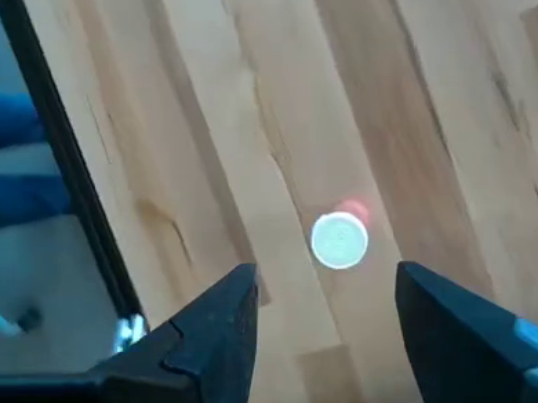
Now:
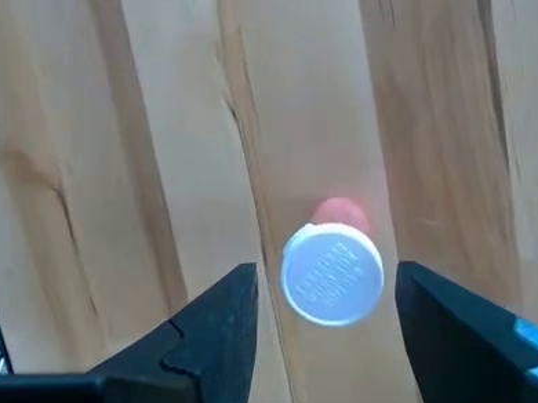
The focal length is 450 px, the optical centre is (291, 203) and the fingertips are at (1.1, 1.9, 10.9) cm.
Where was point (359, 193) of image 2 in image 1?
[360, 195]
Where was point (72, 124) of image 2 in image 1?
[178, 181]
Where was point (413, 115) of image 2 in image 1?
[386, 142]
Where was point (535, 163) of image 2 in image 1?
[469, 158]
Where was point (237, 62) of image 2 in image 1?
[273, 127]
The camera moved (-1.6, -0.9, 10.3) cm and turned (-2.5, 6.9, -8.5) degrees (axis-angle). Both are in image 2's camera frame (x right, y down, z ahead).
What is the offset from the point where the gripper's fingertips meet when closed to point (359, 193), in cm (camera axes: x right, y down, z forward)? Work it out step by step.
Match in image 1: (360, 195)
Lens distortion: small
Corrected for the turn = (360, 195) rotated by (2.5, -6.9, 8.5) degrees = (307, 182)
Shift in x = 307 - 359 = -52 px
Pixels from centre = 307 - 291 = 16 px
Depth = (focal length * move right - pixels from centre * move ahead) / shift = (450 * (-1.6) - 16 * 10.3) / (-52) = (-720 - 164.8) / (-52) = -884.8 / (-52) = 17.0 cm
Right of the camera = (x - centre x) * depth / focal length = (359 - 291) * 17.0 / 450 = 2.6 cm
Down from the camera = (y - centre y) * depth / focal length = (193 - 203) * 17.0 / 450 = -0.4 cm
From the fingertips = (right, down, depth) - fingertips = (2.6, -0.4, 17.0) - (1.1, 1.9, 10.9) = (1.5, -2.3, 6.1) cm
Between the fingers? no
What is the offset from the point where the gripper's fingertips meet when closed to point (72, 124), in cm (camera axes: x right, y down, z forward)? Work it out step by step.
Match in image 1: (178, 181)
Lens distortion: small
Corrected for the turn = (178, 181) rotated by (2.5, -6.9, 8.5) degrees = (124, 139)
Shift in x = 124 - 72 = 52 px
Pixels from centre = 124 - 291 = -167 px
Depth = (focal length * move right - pixels from centre * move ahead) / shift = (450 * (-1.6) - (-167) * 10.3) / 52 = (-720 - (-1720.1)) / 52 = 1000.1 / 52 = 19.2 cm
Right of the camera ≈ -9.5 cm
Down from the camera ≈ -3.4 cm
From the fingertips = (right, down, depth) - fingertips = (-9.5, -3.4, 19.2) - (1.1, 1.9, 10.9) = (-10.6, -5.3, 8.3) cm
Between the fingers? no
